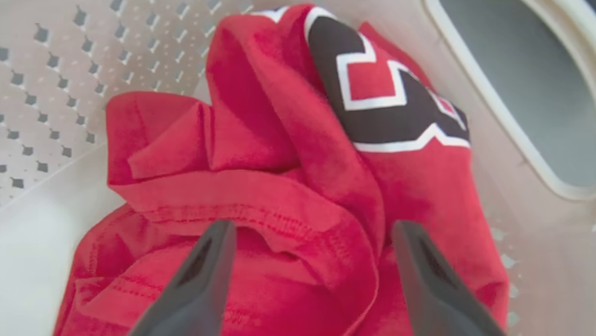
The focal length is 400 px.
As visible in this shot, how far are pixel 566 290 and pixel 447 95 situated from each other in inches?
3.36

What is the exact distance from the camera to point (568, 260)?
0.14 meters

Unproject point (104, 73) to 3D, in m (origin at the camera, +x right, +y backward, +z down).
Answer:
(-0.075, -0.158, -0.037)

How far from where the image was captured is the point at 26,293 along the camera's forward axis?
0.19 m

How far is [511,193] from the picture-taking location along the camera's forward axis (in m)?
0.15

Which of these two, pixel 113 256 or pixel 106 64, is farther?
pixel 113 256

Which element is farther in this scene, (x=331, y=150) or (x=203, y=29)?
(x=203, y=29)

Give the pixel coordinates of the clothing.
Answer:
(290, 171)

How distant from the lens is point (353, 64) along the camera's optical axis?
0.364 feet

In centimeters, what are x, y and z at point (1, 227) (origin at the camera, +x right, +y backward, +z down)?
(-13.7, -18.7, 2.8)

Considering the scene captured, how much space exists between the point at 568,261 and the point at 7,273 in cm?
24.1

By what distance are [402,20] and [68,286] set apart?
18.8 centimetres

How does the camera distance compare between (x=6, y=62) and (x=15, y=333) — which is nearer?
(x=6, y=62)

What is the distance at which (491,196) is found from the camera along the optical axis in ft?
0.50

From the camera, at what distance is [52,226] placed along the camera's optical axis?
198 millimetres

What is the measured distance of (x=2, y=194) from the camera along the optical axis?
179mm

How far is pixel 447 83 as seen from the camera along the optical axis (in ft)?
0.46
